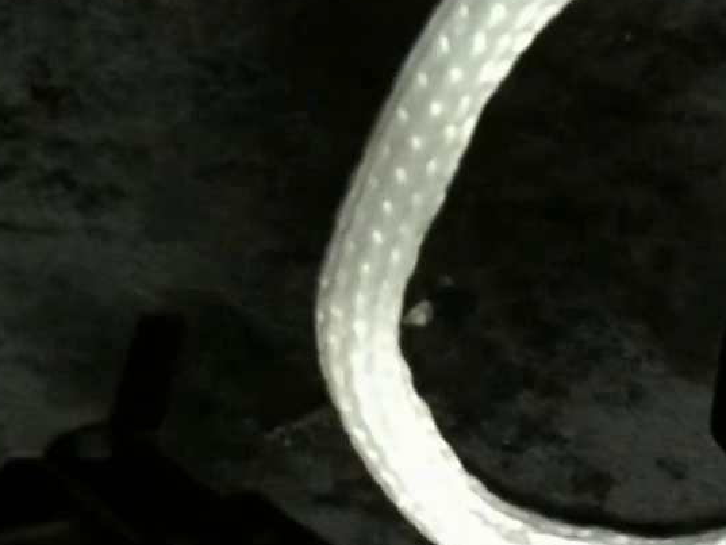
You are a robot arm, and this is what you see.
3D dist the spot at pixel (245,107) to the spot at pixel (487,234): 4.5 centimetres.
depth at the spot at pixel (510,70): 15.3 centimetres.
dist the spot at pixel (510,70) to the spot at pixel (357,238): 3.5 centimetres.
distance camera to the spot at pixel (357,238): 15.3 centimetres.
